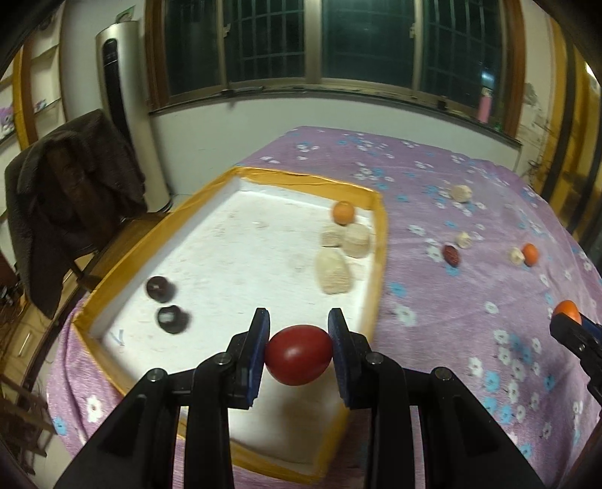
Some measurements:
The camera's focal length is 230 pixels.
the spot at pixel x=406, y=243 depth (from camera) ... 26.7cm.
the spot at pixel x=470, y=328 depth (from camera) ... 17.5cm.
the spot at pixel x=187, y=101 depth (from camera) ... 127.2cm.
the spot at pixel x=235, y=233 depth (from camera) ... 27.1cm.
